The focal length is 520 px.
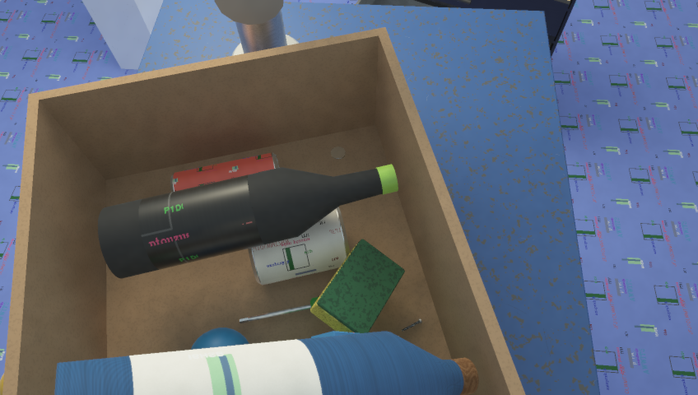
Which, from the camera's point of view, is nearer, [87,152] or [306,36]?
[87,152]

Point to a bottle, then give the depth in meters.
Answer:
(227, 216), 0.512 meters

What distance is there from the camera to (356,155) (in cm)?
71.5

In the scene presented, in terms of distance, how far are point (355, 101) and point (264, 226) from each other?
0.246m

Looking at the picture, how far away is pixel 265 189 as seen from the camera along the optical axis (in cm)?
51.9

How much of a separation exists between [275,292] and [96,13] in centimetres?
140.2

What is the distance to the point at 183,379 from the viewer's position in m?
0.316

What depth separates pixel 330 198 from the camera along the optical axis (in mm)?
538

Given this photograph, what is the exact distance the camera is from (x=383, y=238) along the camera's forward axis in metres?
0.653

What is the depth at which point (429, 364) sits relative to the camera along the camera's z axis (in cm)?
40.3

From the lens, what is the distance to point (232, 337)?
21.26 inches

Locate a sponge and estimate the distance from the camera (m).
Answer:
[358, 290], 0.539 m

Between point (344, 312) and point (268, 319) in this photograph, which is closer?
point (344, 312)

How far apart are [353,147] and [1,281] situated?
1.271 metres

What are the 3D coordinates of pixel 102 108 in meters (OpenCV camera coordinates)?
(-0.280, -0.101, 0.591)

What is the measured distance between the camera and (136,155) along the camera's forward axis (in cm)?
67.7

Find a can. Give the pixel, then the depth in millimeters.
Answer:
(302, 252), 576 millimeters

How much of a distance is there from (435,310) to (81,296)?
39.3cm

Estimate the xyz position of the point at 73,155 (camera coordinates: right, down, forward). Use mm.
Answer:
(-327, -50, 618)

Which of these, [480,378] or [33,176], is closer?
[480,378]
